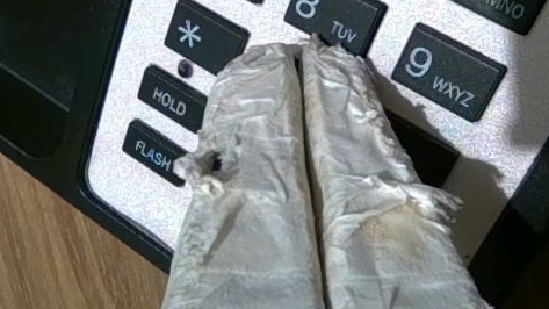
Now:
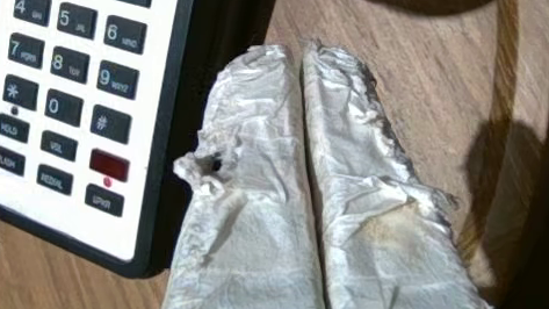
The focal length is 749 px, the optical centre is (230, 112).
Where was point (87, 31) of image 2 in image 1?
out of view
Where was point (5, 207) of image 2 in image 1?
[136, 224]
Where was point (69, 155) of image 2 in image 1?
hidden
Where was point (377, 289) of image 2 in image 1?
on the gripper
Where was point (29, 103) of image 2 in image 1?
[222, 66]
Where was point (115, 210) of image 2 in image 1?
hidden
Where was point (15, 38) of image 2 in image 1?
out of view
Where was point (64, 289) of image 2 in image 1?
out of view
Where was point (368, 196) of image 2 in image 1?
on the gripper
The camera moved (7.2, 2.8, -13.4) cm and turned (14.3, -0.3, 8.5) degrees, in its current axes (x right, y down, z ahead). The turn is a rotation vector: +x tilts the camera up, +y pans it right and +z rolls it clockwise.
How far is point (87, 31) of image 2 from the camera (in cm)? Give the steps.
Same point in image 1: out of view, so can't triangulate
Depth by eye ≈ 25.1 cm
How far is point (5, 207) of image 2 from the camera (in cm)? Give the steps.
Same point in image 1: (136, 224)
Lens distortion: small
With the camera's turn undone = (136, 224) rotated by (-14.3, 0.3, -8.5) degrees = (167, 440)
Disparity in y = 440 − 207 = 233 px
Pixels from centre = 440 − 112 = 328 px
Depth = (focal length × move down − pixels from centre × move ahead) ÷ disparity = (749 × 2.8 − 328 × (-13.4)) ÷ 233 = (2097.2 − (-4395.2)) ÷ 233 = 6492.4 ÷ 233 = 27.9 cm
